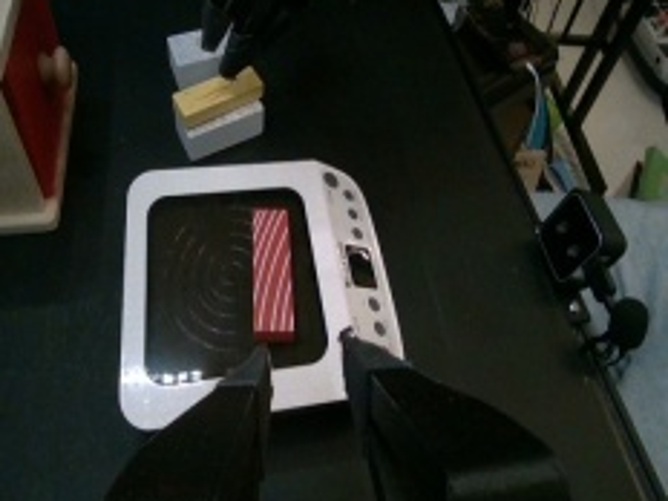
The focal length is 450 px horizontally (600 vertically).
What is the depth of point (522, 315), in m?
0.341
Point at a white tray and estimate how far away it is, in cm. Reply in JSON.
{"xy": [156, 352], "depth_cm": 27.0}
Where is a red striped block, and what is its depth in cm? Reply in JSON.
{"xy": [277, 266], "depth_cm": 29.6}
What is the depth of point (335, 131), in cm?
41.0
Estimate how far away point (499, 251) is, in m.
0.367
